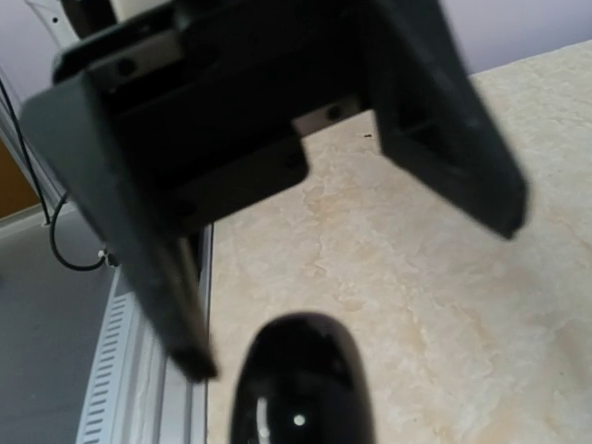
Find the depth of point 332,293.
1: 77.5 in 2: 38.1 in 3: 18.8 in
3

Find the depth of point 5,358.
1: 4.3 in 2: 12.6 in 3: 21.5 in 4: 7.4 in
3

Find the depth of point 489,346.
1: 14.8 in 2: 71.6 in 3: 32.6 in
1

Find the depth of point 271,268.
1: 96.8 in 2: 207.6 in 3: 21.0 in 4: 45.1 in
3

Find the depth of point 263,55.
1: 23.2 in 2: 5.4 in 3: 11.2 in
2

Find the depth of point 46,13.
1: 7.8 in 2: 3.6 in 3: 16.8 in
3

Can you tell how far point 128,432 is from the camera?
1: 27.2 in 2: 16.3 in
2

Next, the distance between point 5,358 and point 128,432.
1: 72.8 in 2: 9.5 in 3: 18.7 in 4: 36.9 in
2

